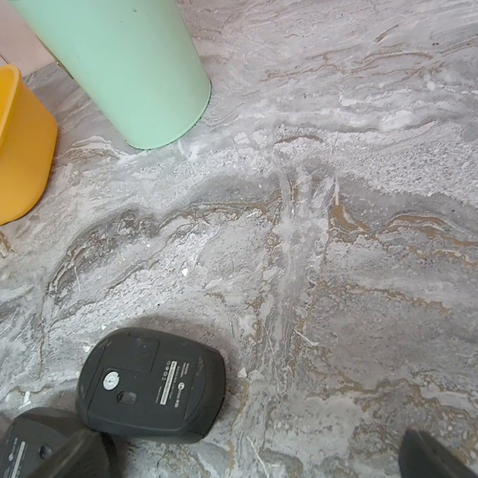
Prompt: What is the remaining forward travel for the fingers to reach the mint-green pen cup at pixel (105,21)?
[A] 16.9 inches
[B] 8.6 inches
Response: B

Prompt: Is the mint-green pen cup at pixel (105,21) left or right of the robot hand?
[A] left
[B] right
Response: A

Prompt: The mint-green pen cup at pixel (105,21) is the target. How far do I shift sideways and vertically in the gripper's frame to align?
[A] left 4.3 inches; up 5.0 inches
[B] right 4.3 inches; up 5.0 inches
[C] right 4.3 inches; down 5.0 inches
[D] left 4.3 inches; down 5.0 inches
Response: A

